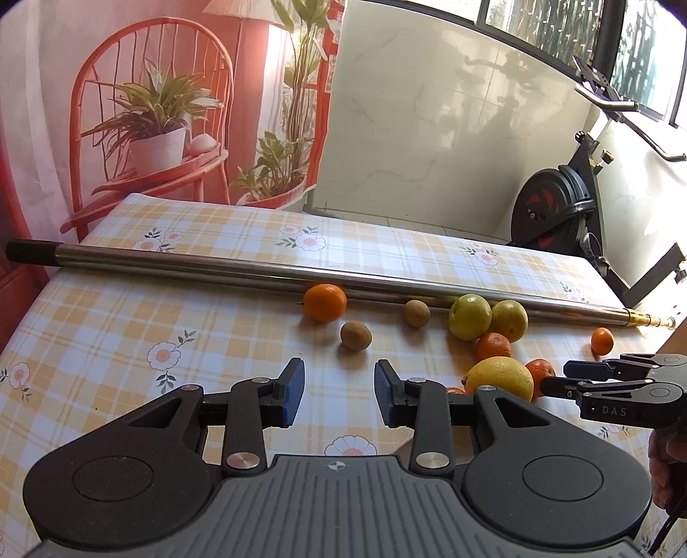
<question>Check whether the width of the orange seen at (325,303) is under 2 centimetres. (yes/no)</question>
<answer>no</answer>
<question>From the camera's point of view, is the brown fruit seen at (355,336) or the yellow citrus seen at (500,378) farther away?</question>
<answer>brown fruit</answer>
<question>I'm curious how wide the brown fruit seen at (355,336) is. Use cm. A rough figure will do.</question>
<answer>3</answer>
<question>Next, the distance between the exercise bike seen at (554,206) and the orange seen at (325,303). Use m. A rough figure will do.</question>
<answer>1.22</answer>
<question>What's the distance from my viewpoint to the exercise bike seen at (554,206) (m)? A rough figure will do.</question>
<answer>1.05</answer>
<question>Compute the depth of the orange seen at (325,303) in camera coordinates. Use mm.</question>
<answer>291</answer>
